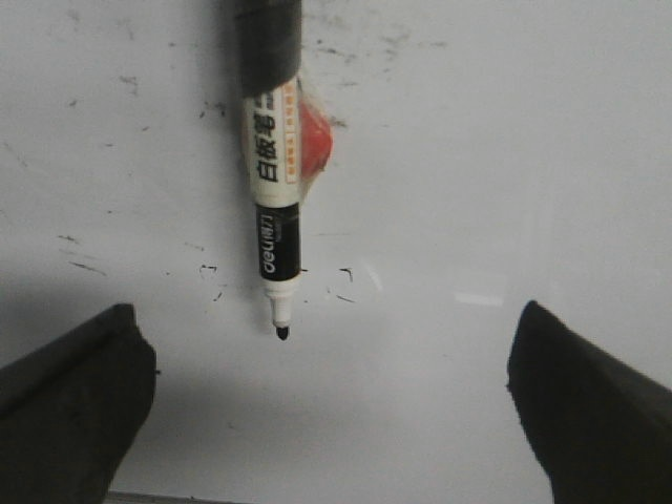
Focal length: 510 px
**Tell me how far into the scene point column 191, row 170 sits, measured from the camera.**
~0.189 m

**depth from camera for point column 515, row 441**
~0.264 m

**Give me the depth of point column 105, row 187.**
~0.193 m

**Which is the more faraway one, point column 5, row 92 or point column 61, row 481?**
Point column 5, row 92

